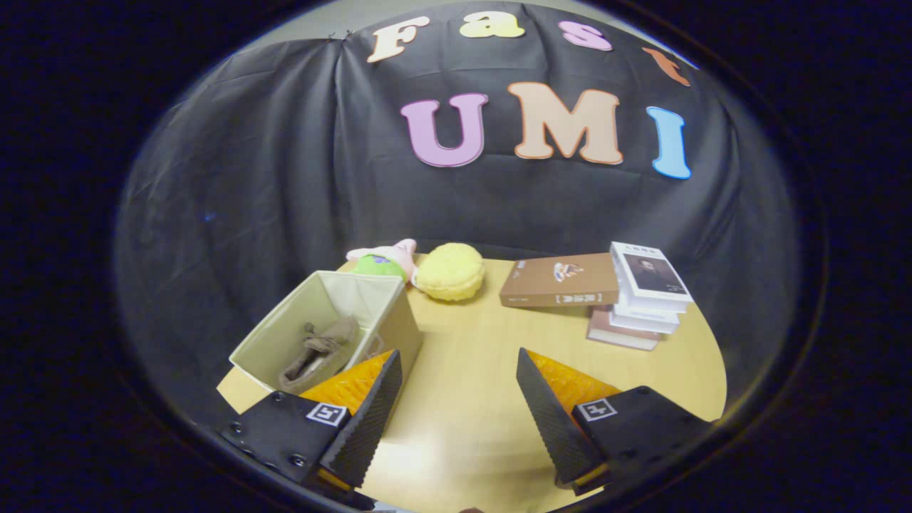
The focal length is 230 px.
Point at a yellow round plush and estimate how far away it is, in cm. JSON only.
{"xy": [451, 273], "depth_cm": 48.4}
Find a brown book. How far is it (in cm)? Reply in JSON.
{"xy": [571, 280], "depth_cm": 44.0}
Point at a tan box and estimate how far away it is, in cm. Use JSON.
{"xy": [337, 294], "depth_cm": 38.8}
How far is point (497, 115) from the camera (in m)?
0.57
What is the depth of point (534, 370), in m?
0.11
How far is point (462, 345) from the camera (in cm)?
40.9
